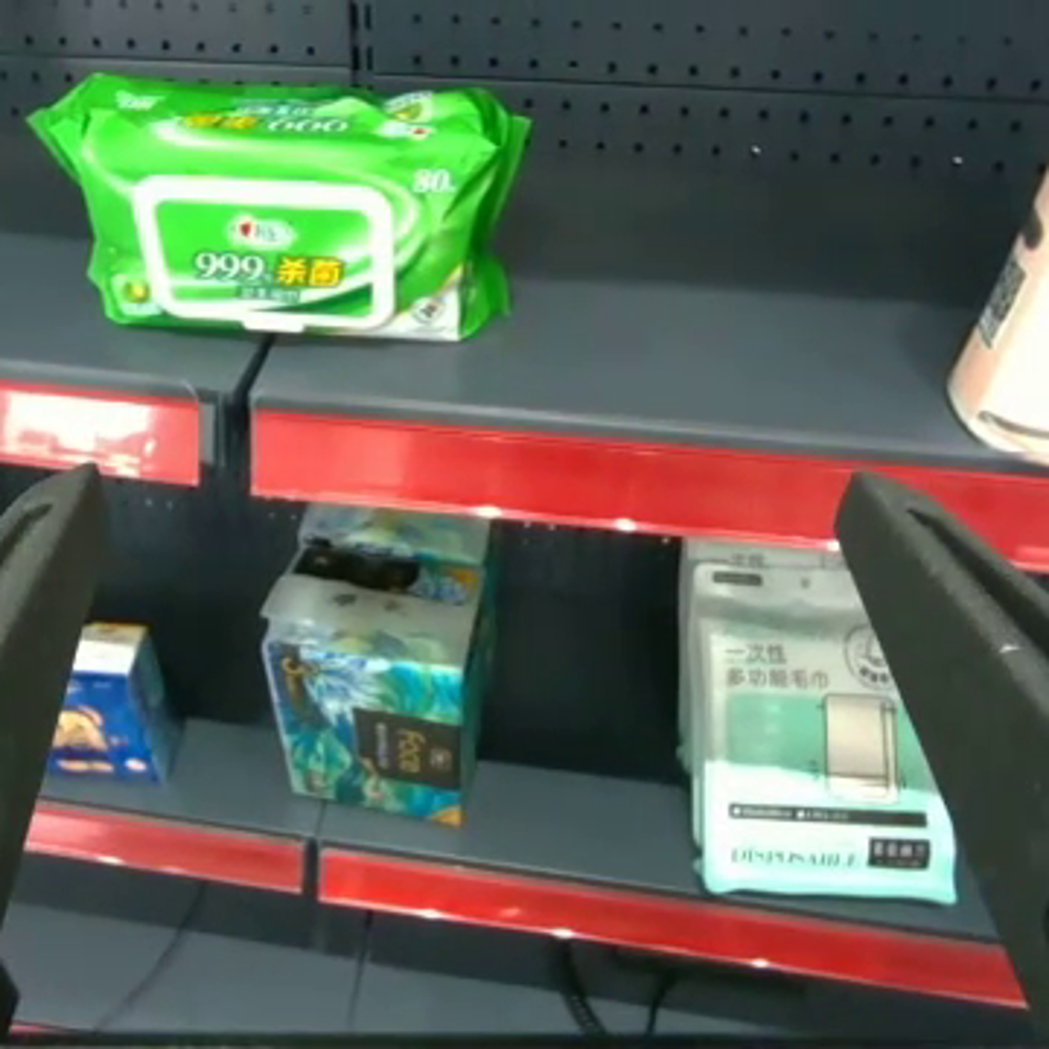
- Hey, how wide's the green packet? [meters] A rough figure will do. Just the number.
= 0.11
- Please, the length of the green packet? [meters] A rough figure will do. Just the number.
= 0.18
